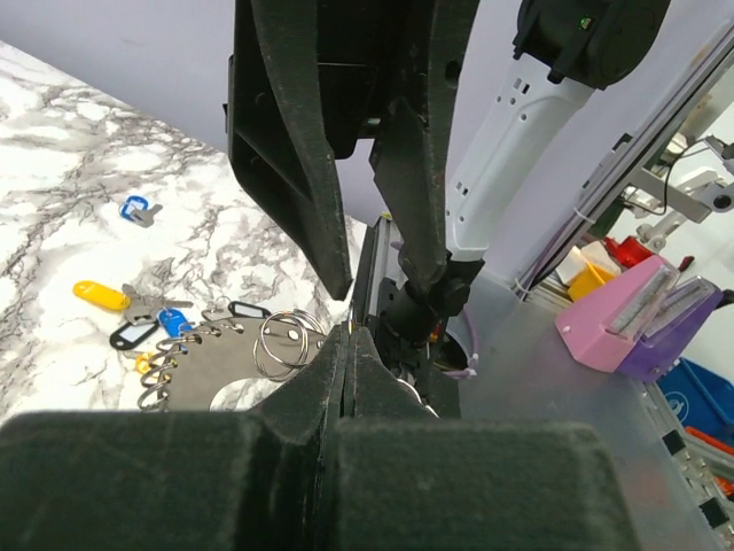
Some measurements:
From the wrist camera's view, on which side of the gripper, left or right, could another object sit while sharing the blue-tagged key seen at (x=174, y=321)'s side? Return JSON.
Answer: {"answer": "left"}
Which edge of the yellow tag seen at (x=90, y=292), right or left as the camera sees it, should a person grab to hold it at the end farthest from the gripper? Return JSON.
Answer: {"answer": "left"}
